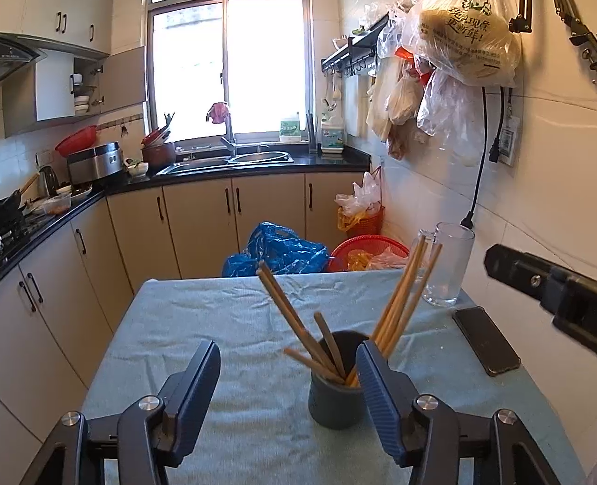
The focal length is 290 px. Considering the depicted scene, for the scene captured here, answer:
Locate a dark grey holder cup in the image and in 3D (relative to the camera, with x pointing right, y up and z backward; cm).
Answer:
[336, 404], at (4.1, -16.9, -26.4)

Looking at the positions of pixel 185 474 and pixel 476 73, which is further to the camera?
pixel 476 73

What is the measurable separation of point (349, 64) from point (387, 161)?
2.298 ft

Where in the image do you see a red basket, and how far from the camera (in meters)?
(366, 251), 1.031 meters

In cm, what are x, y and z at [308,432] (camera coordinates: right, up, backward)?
(1.4, -22.4, -28.6)

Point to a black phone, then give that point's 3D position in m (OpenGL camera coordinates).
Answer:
(487, 342), at (0.333, -0.163, -0.397)

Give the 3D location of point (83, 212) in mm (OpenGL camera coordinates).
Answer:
(-1022, 174, -1085)

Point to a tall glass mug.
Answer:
(449, 265)

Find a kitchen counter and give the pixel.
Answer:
(37, 235)

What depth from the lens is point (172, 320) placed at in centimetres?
46.5

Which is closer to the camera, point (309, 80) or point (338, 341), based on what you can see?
point (338, 341)

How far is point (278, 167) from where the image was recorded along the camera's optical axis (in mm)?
1392

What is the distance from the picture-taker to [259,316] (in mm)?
486

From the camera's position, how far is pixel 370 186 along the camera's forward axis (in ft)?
3.98

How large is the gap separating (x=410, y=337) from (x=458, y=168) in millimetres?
546

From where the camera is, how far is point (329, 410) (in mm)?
275

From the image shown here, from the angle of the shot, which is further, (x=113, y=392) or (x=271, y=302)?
(x=271, y=302)

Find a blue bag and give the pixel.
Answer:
(278, 251)

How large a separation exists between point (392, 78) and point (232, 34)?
1.34 meters

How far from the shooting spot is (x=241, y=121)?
1833mm

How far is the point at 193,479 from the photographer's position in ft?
0.71

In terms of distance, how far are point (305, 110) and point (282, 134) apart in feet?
0.79

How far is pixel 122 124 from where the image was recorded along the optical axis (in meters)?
1.60
